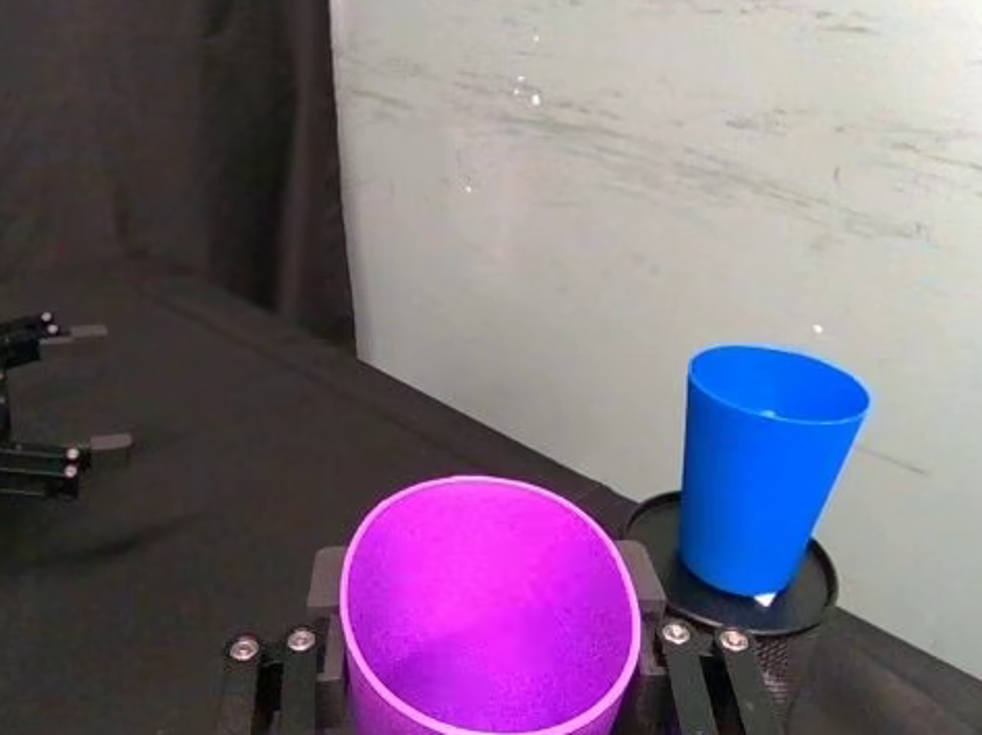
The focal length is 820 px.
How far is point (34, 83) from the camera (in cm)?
77.4
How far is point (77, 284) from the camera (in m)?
0.80
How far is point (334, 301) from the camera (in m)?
1.06
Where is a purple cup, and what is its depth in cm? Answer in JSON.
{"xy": [489, 609], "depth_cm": 16.7}
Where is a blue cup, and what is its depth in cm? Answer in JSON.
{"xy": [761, 473], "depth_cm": 28.1}
